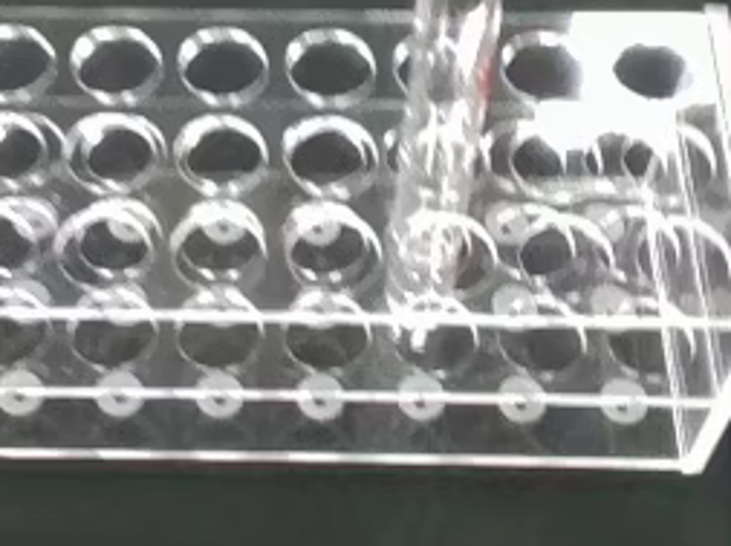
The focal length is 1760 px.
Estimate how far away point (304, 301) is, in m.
0.37
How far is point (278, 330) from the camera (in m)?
0.39
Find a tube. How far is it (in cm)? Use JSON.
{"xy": [452, 102], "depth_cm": 35.7}
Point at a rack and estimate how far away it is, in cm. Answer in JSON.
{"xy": [143, 244], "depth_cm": 39.0}
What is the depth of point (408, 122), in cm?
36.6
